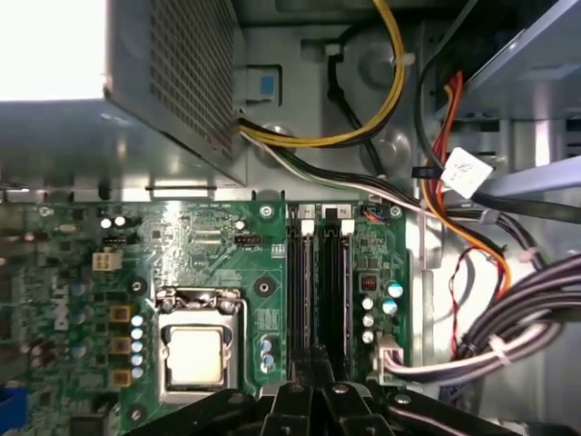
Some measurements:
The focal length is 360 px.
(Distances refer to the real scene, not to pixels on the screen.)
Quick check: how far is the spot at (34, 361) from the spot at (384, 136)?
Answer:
24.5 centimetres
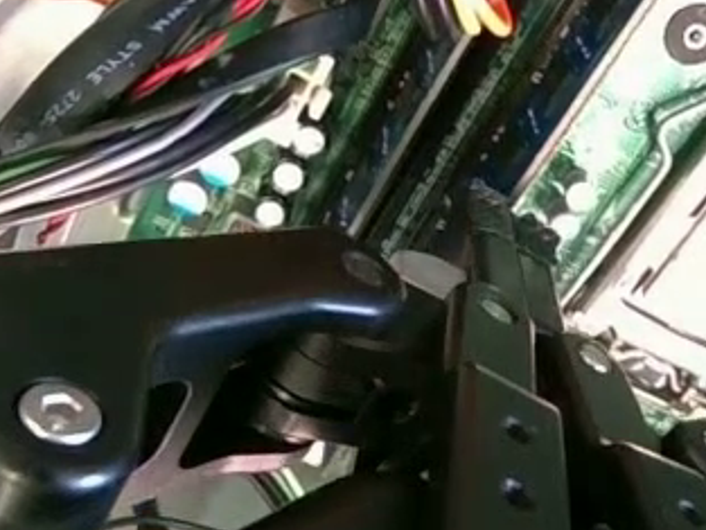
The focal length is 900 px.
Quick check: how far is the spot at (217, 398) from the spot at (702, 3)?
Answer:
11.8 centimetres
